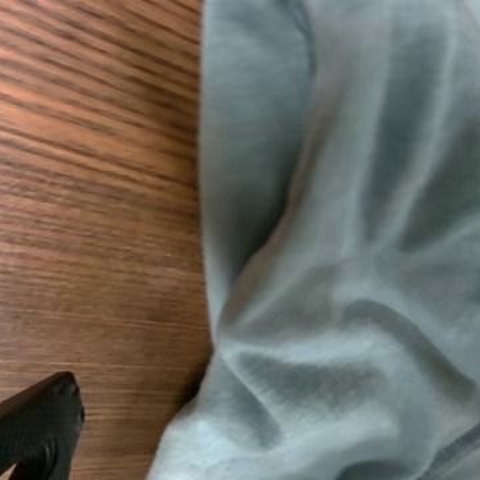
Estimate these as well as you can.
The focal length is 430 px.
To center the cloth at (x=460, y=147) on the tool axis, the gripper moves 0.048 metres to the right and 0.042 metres up.
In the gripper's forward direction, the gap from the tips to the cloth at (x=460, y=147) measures 0.051 metres.
